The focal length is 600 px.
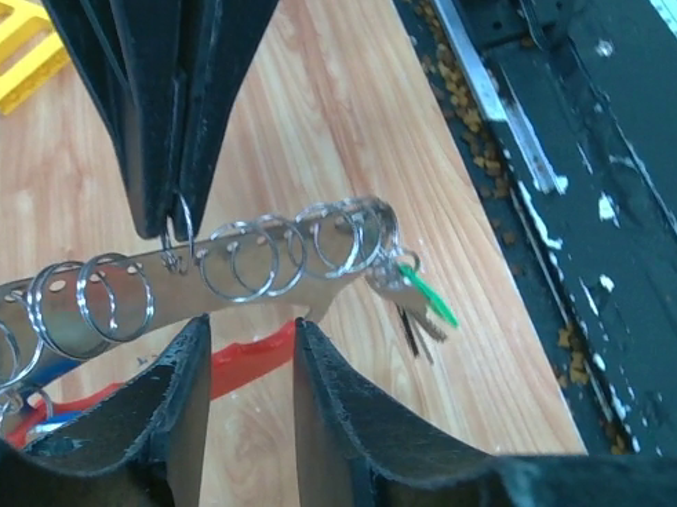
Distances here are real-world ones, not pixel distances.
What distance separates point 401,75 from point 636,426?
0.809ft

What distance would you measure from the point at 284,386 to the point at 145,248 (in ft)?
0.435

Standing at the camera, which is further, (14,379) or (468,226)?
(468,226)

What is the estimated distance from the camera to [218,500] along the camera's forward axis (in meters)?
0.310

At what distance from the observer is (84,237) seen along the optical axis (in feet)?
1.274

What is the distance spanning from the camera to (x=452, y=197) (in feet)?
1.193

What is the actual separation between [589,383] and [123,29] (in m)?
0.293

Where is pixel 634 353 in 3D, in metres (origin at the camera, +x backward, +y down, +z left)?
(-0.317, 0.050, -0.146)

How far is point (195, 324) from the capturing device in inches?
5.34

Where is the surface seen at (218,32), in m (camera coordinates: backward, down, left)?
(-0.119, -0.045, 0.025)

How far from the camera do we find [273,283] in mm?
162

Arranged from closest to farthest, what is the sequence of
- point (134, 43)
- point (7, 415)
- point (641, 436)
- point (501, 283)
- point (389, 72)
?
point (134, 43) → point (7, 415) → point (641, 436) → point (501, 283) → point (389, 72)

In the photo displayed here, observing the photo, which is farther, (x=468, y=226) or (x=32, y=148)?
(x=32, y=148)

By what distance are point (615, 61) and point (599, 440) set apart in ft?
0.727

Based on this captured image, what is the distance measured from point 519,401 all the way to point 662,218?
0.127 meters

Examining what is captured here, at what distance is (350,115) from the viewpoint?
398mm

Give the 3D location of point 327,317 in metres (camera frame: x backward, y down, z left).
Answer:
(-0.343, 0.037, 0.007)

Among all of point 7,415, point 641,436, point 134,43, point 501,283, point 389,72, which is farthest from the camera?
point 389,72

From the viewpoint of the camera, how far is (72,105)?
0.439 m

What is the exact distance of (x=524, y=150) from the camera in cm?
37.2

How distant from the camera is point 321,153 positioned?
38.9 cm

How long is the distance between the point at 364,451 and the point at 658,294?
0.977ft
